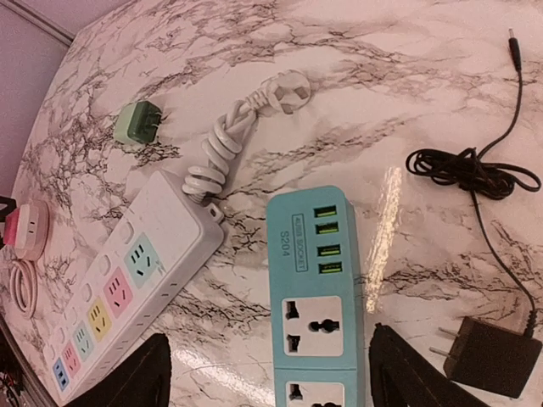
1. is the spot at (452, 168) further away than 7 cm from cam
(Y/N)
Y.
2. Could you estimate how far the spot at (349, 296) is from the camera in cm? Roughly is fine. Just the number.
14
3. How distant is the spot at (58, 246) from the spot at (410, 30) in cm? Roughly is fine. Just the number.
48
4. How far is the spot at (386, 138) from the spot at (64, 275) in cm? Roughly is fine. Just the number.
40
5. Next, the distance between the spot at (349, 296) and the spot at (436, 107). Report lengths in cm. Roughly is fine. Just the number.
14
